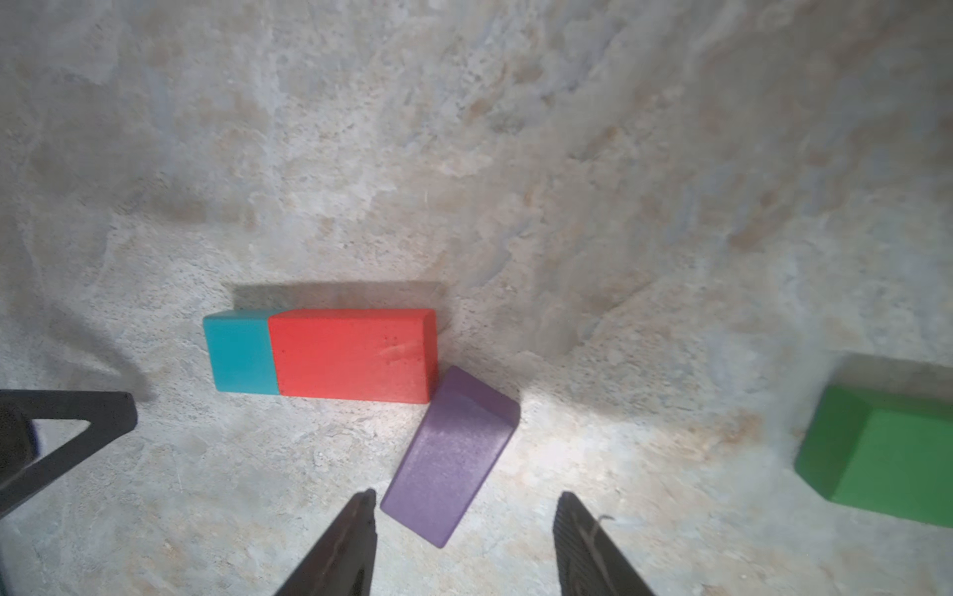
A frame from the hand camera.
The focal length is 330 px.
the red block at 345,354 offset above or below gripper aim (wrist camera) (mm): up by 21
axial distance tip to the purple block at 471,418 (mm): 26
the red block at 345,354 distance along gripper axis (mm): 39
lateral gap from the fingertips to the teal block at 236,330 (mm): left by 88
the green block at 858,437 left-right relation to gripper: right
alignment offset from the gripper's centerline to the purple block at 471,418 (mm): right by 2 / up by 5
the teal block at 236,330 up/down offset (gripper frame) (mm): up by 25
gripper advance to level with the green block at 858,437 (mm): 7
